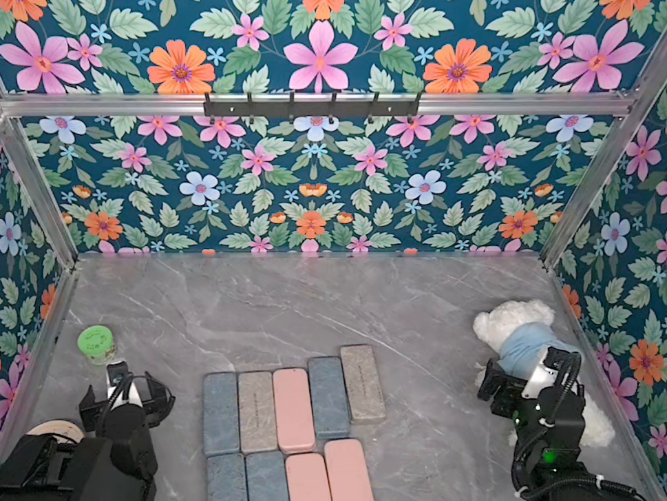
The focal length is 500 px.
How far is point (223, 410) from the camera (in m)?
0.929
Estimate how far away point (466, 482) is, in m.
0.880
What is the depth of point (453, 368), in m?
1.029
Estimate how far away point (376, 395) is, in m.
0.955
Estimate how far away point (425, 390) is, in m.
0.993
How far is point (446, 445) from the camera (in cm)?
92.0
